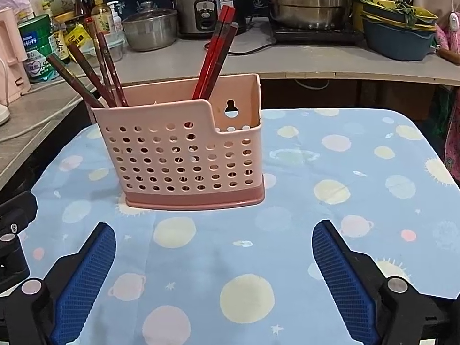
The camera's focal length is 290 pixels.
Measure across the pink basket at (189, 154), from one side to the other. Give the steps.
Real size ≈ 16.0 cm
Opposite edges: (175, 81), (185, 209)
Apparent size = √((185 - 175)² + (209 - 81)²) = 128 px
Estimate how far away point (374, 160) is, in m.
0.387
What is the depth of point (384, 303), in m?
0.068
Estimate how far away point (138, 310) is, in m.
0.253
